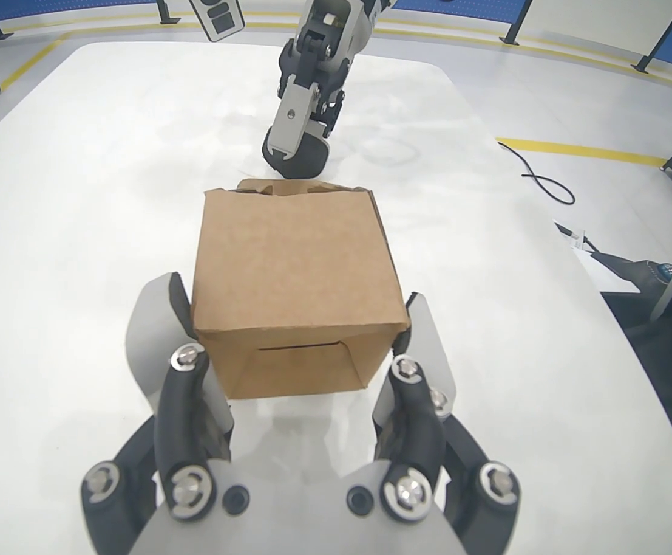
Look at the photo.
Depth reading at the carton @ (x=295, y=274) (cm)?
around 11.4 cm
Does the camera see the spot at (x=441, y=129) at a greater distance than the spot at (x=522, y=261)? True or false?
true
Range to the spot at (x=470, y=523) (cm)?
around 6.3 cm
